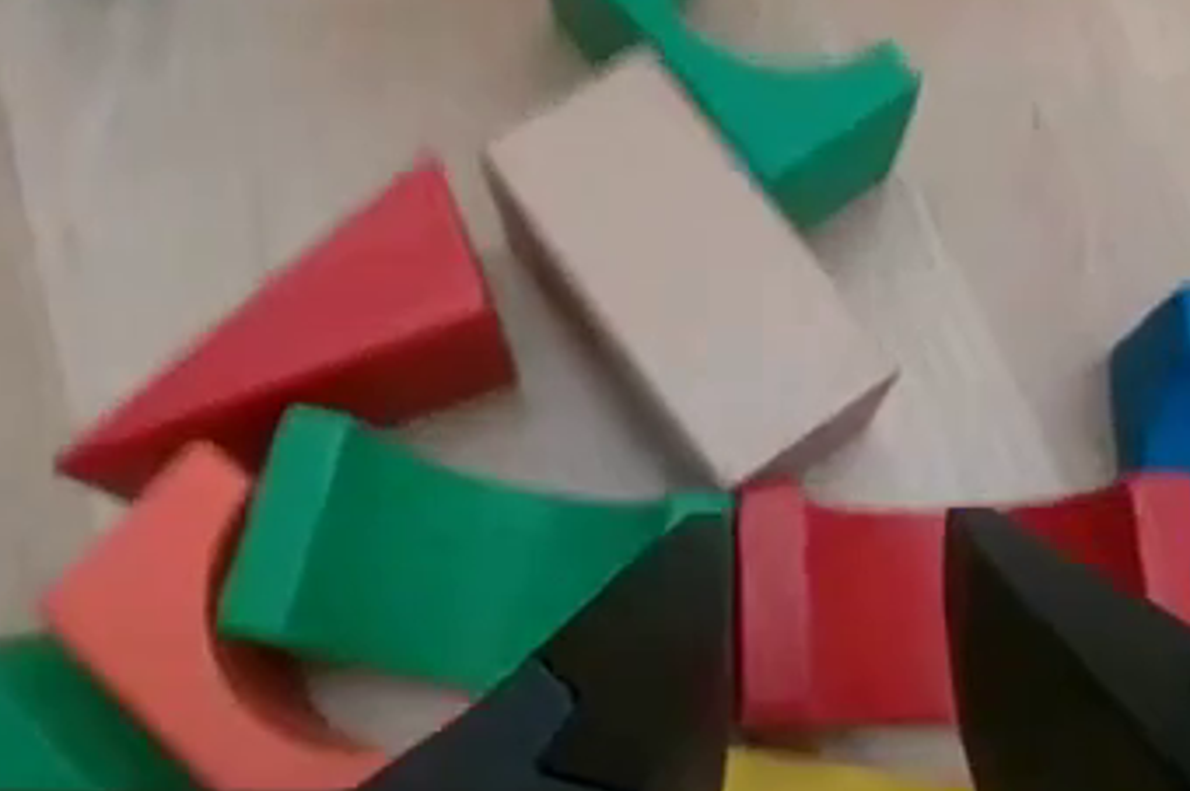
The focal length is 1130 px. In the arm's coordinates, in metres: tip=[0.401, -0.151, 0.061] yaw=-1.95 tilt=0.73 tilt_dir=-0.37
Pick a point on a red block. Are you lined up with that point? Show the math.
Red block: at (838, 600)
Spot straight below the gripper: (812, 609)
Gap right in the picture ≈ 0.004 m
Gap up in the picture ≈ 0.004 m
Picture right, in the arm's axes = (cos(yaw), sin(yaw)) = (cos(-1.95), sin(-1.95)) = (-0.370, -0.929)
Picture up, in the arm's axes = (-sin(yaw), cos(yaw)) = (0.929, -0.370)
Move = gap right * picture right + gap up * picture up = 0.004 * (-0.370, -0.929) + 0.004 * (0.929, -0.370) = (0.002, -0.005) m
Target = tip + move = (0.401, -0.151) + (0.002, -0.005) = (0.403, -0.156) m
Length of the move = sqrt(0.002^2 + (-0.005)^2) = 0.005 m
Lined up (within 0.02 m)? 0.005 < 0.02, so yes
